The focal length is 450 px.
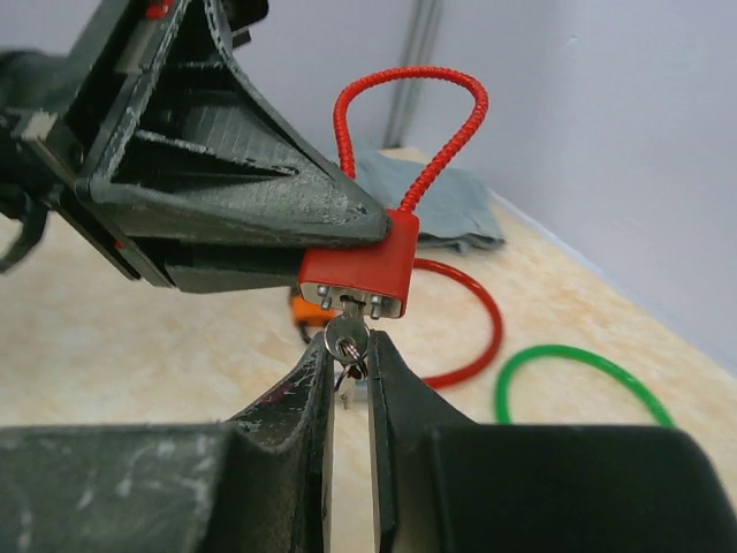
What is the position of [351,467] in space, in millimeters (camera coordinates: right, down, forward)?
(-13, 144, 347)

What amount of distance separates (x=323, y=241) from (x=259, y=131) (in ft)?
0.154

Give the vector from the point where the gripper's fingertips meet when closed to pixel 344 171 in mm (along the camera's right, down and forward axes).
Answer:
(-4, -58, 7)

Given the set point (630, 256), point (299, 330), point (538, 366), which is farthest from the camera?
point (630, 256)

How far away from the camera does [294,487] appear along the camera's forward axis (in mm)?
51

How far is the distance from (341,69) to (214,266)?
67.1 cm

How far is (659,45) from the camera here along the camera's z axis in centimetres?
51.0

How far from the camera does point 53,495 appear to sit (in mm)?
31

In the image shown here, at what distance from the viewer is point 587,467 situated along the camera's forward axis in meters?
0.032

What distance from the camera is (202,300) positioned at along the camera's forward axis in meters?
0.448

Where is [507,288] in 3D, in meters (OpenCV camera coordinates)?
(0.174, 0.010, 0.566)

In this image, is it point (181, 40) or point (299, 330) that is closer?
point (181, 40)

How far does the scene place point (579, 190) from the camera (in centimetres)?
63.3

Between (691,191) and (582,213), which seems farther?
(582,213)

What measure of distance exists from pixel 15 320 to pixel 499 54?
69.1cm

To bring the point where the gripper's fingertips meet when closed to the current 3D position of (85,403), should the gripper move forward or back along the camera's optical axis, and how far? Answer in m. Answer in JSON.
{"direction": "forward", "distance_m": 0.193}

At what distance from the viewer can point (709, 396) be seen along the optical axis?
0.490 metres

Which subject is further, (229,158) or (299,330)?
(299,330)

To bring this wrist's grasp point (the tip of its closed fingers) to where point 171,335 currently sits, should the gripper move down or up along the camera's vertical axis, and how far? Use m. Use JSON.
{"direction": "down", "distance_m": 0.030}

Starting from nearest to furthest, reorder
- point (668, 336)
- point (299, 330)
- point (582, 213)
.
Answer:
1. point (299, 330)
2. point (668, 336)
3. point (582, 213)

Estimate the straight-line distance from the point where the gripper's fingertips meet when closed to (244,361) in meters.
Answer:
0.280

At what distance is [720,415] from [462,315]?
0.288 meters

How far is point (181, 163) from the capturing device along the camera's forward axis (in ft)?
0.452

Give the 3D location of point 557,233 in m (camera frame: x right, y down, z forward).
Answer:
(0.286, -0.071, 0.677)

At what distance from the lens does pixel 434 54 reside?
0.773 meters

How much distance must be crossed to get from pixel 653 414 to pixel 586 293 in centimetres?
18.7
